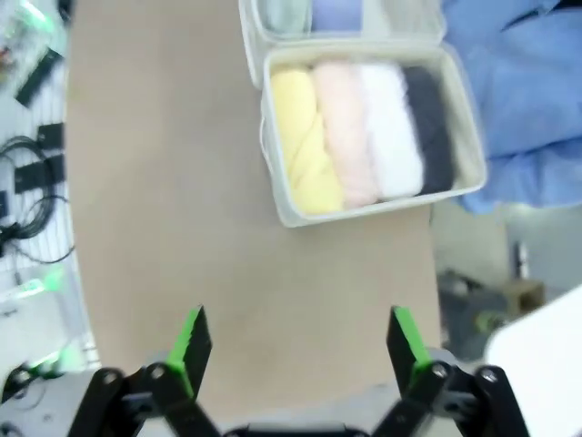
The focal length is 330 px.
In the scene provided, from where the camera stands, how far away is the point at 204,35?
0.489m

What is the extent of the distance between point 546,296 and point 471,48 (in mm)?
1650

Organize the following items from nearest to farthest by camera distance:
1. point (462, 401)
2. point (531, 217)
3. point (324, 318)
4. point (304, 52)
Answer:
point (462, 401) → point (304, 52) → point (324, 318) → point (531, 217)

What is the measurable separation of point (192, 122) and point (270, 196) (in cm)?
17.1

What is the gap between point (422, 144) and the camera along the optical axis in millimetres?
460

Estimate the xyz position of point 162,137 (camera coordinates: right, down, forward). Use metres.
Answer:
(-0.204, -0.139, 0.481)

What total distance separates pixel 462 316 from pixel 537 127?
91.2 cm

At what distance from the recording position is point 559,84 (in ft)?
1.082

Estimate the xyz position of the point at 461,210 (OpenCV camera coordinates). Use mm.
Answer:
(883, -77, 1564)

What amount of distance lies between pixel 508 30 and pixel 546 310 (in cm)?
62.6

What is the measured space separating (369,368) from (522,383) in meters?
0.454

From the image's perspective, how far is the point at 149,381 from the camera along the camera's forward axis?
0.089 meters

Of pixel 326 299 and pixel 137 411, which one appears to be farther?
pixel 326 299

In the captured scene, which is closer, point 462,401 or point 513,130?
point 462,401

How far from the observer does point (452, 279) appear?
1.522 metres

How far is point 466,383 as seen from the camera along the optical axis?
0.288 feet

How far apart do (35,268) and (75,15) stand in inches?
21.16

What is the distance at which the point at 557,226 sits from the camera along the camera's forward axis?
166.0cm

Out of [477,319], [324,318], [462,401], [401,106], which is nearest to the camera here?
[462,401]

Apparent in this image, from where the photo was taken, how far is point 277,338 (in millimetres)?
501

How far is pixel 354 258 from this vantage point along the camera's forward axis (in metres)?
0.523

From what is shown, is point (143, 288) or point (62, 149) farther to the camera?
point (62, 149)

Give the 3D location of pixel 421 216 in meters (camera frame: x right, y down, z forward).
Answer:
(0.224, -0.016, 0.542)
